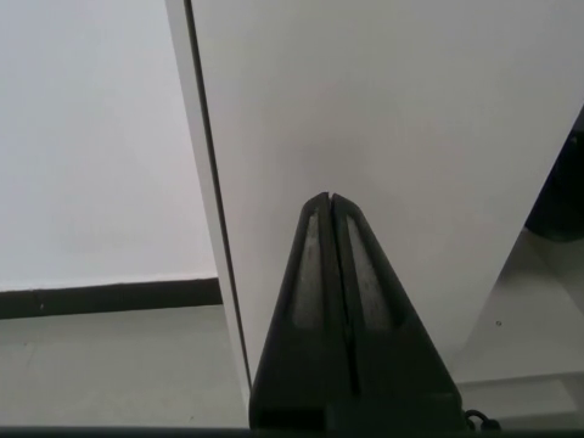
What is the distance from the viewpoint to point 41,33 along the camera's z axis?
1.357 ft

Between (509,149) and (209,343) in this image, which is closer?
(509,149)

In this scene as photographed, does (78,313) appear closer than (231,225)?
No

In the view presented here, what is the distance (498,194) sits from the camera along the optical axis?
0.259m

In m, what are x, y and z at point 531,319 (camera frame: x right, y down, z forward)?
(0.315, 0.132, 0.515)

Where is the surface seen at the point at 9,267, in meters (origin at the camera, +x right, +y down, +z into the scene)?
(-0.433, 0.074, 0.610)

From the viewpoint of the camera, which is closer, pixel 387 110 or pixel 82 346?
pixel 387 110

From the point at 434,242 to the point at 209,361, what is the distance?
44.9 cm

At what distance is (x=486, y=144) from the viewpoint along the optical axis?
9.15 inches

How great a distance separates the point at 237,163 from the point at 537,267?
1.790 ft

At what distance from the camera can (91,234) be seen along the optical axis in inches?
22.90

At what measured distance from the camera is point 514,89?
211 millimetres

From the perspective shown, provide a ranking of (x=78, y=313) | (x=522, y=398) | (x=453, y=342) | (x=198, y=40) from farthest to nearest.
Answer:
(x=78, y=313), (x=522, y=398), (x=453, y=342), (x=198, y=40)

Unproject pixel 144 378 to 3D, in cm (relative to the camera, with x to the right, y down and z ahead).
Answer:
(-22.1, 23.9, 59.3)

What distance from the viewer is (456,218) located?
0.268m

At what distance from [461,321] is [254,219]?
0.756 feet

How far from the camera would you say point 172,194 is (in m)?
0.547

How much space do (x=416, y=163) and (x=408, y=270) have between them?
0.311ft

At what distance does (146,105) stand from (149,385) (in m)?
0.398

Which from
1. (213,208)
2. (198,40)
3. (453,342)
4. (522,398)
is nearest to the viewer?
(198,40)

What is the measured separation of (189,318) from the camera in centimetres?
66.4

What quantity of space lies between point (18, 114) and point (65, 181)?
95mm

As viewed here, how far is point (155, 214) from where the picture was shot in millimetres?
567
